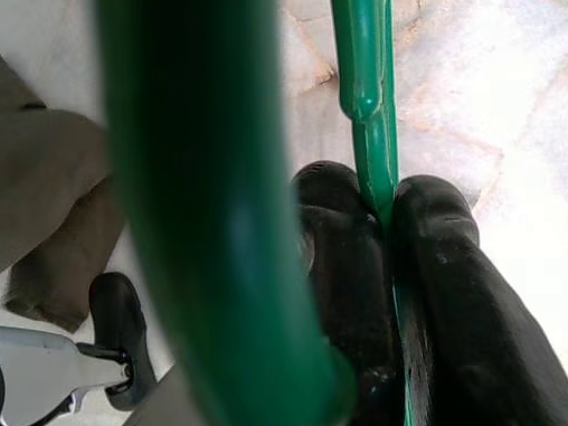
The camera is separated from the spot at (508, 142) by 24.1 inches.
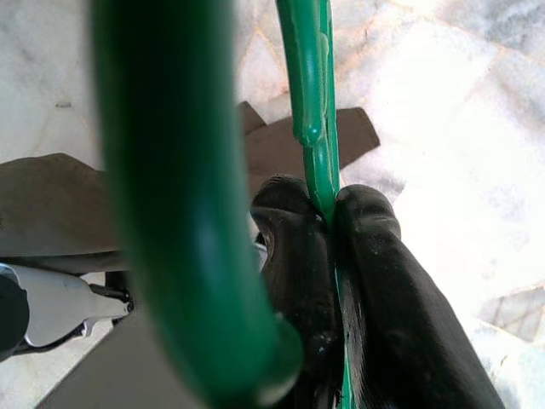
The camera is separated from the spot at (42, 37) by 26.6 inches.
